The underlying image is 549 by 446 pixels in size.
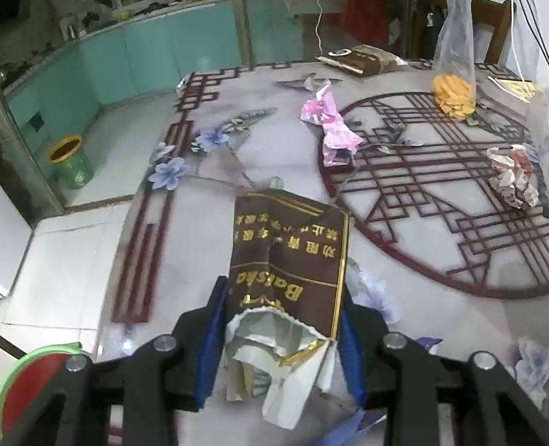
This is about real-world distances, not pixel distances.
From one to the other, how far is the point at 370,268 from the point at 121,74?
275.6 centimetres

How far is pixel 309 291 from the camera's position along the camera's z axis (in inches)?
3.89

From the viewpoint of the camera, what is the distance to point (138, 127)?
6.791 ft

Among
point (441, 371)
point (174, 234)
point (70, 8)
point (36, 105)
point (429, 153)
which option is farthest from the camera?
point (70, 8)

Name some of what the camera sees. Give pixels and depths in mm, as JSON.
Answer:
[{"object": "table", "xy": [433, 292], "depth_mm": 242}, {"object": "brown cigarette pack", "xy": [288, 262], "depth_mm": 103}]

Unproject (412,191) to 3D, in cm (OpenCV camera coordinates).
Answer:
(15.9, -3.5, 32.8)

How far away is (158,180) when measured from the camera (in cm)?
38.6

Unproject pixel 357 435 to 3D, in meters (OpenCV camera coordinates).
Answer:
(0.057, 0.152, 0.174)

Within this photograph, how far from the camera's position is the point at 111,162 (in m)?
1.795

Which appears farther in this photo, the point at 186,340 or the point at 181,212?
the point at 181,212

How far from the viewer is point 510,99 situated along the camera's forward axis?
48.3 centimetres

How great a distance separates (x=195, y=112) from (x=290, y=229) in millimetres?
462

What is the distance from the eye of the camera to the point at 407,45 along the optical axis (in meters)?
1.006

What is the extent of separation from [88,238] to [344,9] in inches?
60.31

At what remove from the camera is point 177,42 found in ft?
6.931

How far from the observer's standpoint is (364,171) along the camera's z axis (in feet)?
1.177

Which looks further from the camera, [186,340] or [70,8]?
[70,8]

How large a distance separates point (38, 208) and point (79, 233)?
1.433 feet
